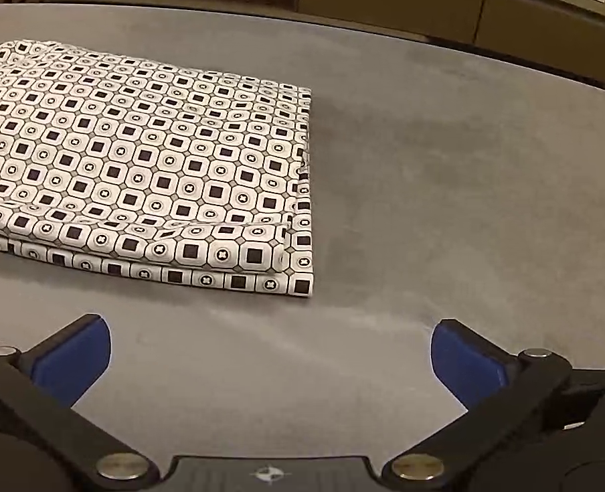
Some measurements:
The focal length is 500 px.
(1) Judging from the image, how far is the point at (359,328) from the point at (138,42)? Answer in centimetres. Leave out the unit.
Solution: 41.4
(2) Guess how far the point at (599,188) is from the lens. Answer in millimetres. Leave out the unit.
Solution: 387
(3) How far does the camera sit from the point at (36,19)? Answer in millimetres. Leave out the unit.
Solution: 525
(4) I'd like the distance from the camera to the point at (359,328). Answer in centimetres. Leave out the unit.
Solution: 25.5
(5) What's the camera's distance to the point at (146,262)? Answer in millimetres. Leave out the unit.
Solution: 254
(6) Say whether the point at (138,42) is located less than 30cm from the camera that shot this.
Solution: No
